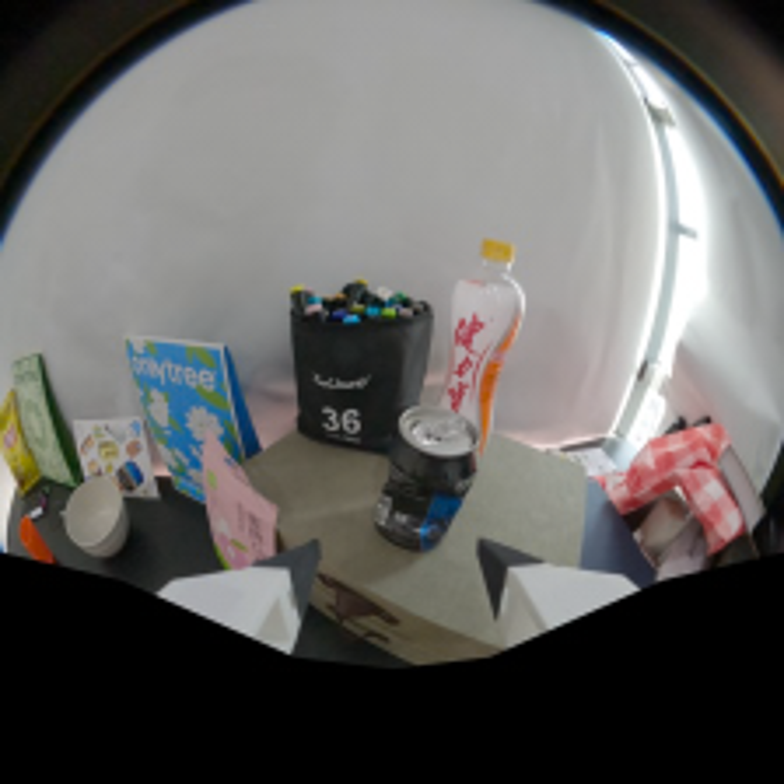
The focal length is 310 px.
Which one's further back, the pink card or the dark soda can at (435,449)?
pink card
In the real world, how wide is the dark soda can at (435,449) (centimeters)? A rough figure will do.
5
Camera-to-blue book range (centimeters)? A rough figure will do.
29
